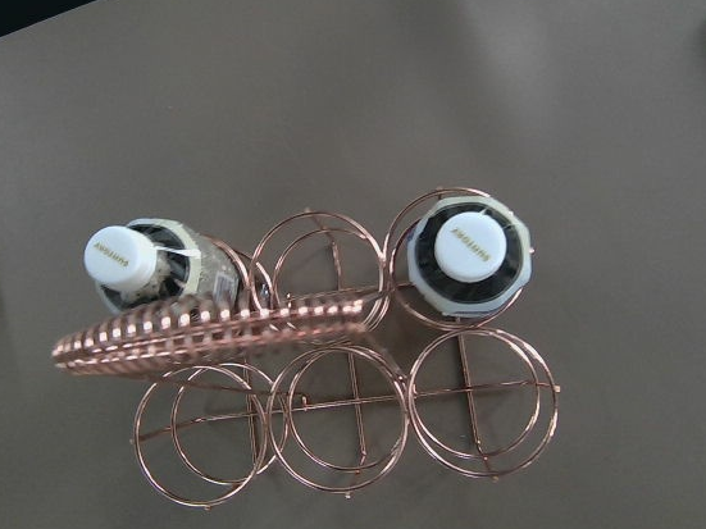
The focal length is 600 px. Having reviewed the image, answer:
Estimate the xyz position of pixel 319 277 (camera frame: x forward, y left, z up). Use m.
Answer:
(0.491, 0.028, -0.011)

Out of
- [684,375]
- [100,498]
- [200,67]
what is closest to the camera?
[684,375]

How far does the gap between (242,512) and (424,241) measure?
29.5cm

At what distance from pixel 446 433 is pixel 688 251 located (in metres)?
0.230

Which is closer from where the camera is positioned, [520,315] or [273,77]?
[520,315]

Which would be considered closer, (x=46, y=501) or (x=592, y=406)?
(x=592, y=406)

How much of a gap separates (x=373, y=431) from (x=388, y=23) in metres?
0.341

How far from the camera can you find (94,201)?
1.726ft

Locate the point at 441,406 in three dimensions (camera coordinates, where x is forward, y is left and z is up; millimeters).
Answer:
(464, -69, -111)

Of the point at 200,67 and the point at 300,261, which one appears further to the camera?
the point at 200,67

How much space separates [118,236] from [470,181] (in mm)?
294

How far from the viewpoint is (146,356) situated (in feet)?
0.560

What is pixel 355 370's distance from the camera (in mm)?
476

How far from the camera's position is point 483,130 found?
492 millimetres

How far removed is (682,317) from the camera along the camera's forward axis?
0.454 meters

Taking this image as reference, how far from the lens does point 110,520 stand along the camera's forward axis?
18.97 inches

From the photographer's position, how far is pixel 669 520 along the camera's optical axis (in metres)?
0.435

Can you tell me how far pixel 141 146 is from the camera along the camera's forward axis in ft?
1.732

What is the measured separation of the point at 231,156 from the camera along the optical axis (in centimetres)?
51.6

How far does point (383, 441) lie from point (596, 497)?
0.527 feet

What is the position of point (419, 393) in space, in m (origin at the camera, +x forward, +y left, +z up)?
(0.465, -0.052, -0.101)

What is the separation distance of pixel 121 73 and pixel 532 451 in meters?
0.478

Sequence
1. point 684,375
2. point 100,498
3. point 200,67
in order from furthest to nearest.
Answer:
point 200,67
point 100,498
point 684,375
